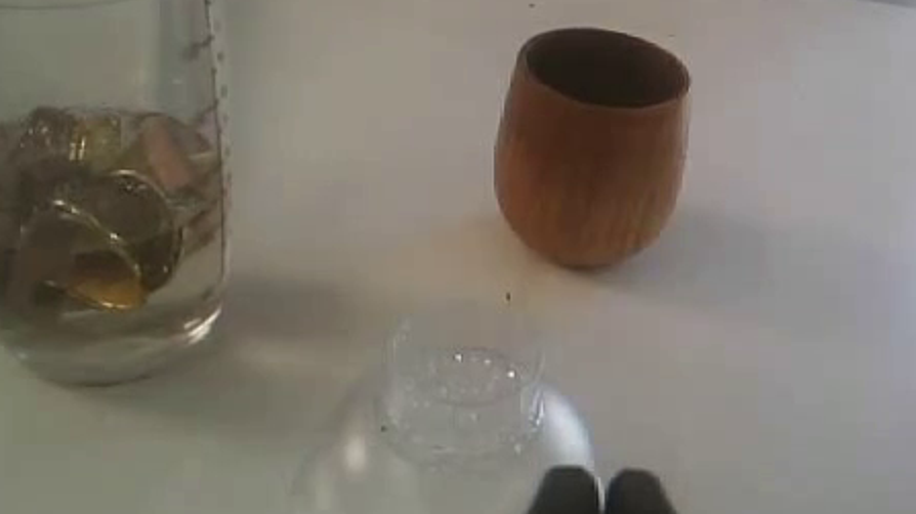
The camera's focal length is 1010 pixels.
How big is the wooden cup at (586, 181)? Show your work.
True size ≈ 9.4 cm
Endpoints: (575, 267), (606, 32)
Size in pixels = √((606 - 575)² + (267 - 32)²) = 237 px
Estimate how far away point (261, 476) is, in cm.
31.4
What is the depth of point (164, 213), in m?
0.30
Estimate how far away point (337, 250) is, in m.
0.41
